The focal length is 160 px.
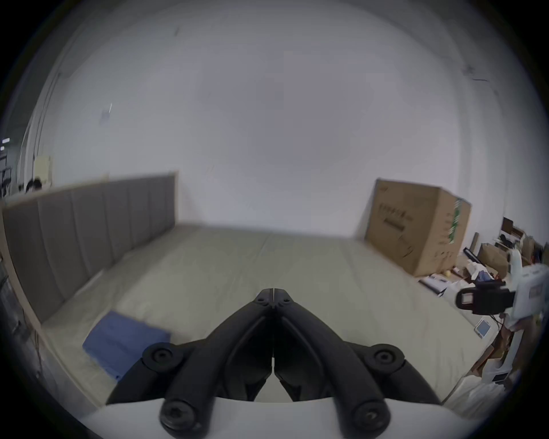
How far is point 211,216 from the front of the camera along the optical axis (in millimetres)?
1140

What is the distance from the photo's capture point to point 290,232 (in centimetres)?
117.2

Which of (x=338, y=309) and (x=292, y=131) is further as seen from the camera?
(x=292, y=131)

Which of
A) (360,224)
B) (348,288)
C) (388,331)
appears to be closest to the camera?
(388,331)

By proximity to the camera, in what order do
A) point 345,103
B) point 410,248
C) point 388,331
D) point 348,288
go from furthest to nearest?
point 345,103 → point 410,248 → point 348,288 → point 388,331

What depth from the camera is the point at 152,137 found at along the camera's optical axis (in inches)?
37.30

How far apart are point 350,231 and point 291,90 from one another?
1160 mm

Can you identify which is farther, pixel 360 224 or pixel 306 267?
pixel 360 224

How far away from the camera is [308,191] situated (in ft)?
3.656

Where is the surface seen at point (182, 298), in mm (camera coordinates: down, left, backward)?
(248, 293, -424)

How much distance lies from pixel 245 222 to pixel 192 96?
3.513ft

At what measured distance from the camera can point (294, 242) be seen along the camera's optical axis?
3.274 feet

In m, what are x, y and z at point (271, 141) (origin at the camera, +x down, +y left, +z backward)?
(-0.534, 0.021, -1.013)

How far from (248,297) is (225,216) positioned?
0.761 meters

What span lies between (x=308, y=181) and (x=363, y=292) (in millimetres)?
796

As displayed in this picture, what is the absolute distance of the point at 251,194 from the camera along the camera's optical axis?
110.9 centimetres

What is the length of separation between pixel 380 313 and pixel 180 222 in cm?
134.1

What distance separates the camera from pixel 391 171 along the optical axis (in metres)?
1.077

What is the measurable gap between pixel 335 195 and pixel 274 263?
70.9 cm

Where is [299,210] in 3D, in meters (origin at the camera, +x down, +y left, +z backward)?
(-0.071, -0.177, -1.148)

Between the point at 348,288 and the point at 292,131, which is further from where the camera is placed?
the point at 292,131

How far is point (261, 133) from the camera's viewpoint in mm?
997

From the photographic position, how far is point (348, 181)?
110.1cm
